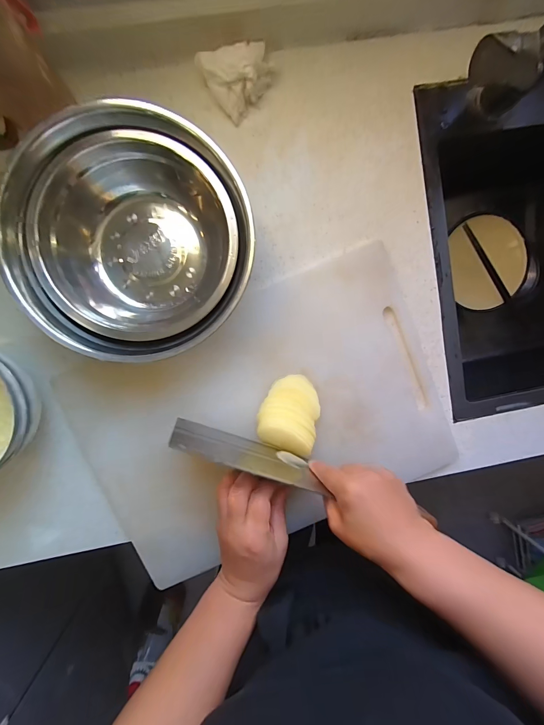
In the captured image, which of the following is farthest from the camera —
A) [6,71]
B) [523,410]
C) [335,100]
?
[523,410]

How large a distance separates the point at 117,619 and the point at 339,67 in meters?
1.583

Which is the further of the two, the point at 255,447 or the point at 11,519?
the point at 11,519

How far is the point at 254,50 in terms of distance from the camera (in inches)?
14.23

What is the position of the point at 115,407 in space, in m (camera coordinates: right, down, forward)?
(-0.200, 0.057, 0.397)

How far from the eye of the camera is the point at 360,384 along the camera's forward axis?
1.346 ft

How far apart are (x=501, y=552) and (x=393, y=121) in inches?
62.67

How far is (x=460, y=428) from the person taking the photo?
0.452 m

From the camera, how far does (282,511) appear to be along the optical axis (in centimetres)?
35.2

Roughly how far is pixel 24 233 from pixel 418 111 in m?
0.491

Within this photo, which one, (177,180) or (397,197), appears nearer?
(177,180)

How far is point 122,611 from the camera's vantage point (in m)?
1.110

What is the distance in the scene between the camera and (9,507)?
40.8 centimetres

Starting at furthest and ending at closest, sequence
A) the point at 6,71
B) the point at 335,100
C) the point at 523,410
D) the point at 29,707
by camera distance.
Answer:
the point at 29,707 > the point at 523,410 > the point at 335,100 > the point at 6,71

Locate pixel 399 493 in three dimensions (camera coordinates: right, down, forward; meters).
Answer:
(0.128, 0.131, 0.311)

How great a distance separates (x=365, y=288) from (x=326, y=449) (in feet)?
0.713

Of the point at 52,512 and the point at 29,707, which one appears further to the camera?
the point at 29,707

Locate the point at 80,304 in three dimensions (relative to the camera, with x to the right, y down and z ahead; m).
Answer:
(-0.209, -0.064, 0.340)

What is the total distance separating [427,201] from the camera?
414mm

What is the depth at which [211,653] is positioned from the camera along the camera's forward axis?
28.0 cm

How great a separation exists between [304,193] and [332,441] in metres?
0.321

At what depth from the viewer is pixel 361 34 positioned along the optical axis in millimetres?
386

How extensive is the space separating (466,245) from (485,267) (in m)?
0.053
